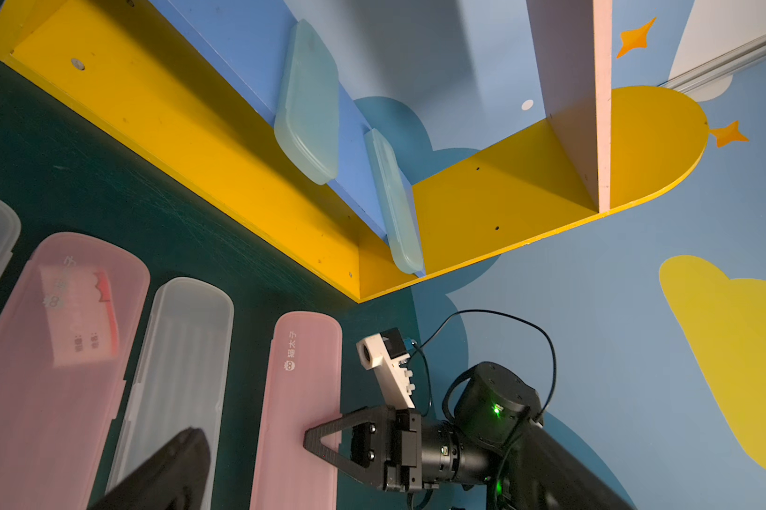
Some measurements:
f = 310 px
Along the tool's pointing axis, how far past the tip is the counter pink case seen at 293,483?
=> ~10.2 centimetres
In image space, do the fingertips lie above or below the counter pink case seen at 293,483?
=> above
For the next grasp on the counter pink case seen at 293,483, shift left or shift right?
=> left
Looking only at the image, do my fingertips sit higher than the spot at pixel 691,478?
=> yes
